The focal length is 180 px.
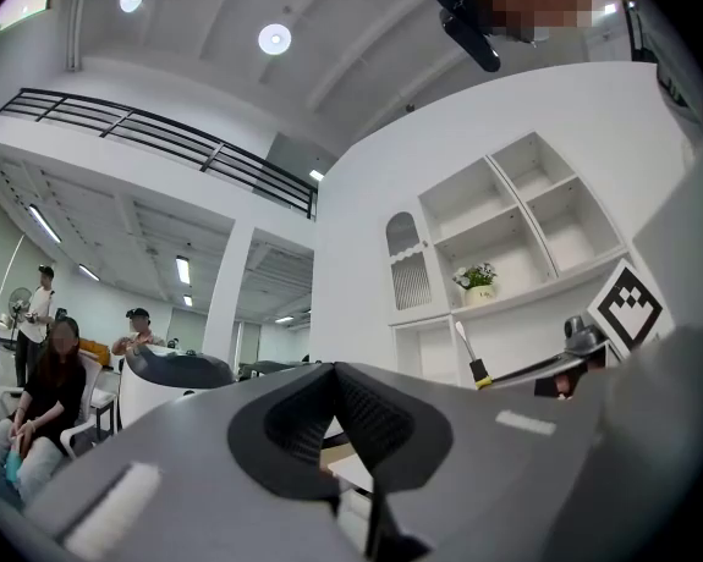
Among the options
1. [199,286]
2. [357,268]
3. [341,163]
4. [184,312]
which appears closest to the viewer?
[357,268]

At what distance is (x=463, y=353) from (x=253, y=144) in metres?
3.744

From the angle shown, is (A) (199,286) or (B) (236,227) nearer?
(B) (236,227)

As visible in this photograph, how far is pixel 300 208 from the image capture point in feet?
8.291

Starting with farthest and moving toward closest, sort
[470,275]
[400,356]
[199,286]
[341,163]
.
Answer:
[199,286]
[341,163]
[400,356]
[470,275]

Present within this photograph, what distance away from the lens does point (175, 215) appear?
5.403 ft

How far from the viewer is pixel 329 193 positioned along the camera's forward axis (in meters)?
2.452

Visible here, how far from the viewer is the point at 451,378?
0.803 metres

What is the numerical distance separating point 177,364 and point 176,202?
5.342 feet

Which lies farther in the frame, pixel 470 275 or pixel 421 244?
pixel 421 244

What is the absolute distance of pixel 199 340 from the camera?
4740 mm

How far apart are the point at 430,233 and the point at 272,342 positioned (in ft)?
23.038

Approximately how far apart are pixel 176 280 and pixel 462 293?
5010mm

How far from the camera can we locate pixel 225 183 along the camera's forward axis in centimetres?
158.2

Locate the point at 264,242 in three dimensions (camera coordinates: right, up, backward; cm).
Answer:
(-103.1, 46.0, -202.3)

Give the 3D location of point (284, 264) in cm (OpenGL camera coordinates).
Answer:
(-113.8, 27.9, -298.5)

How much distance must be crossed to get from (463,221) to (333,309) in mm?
1225

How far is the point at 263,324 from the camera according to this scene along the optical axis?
21.498 feet

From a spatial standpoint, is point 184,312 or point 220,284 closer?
point 220,284

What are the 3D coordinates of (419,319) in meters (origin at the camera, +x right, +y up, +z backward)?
(0.291, -0.163, -0.758)

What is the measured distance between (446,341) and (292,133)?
4.167 metres

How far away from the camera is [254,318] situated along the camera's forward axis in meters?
6.029

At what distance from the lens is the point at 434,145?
1.245m
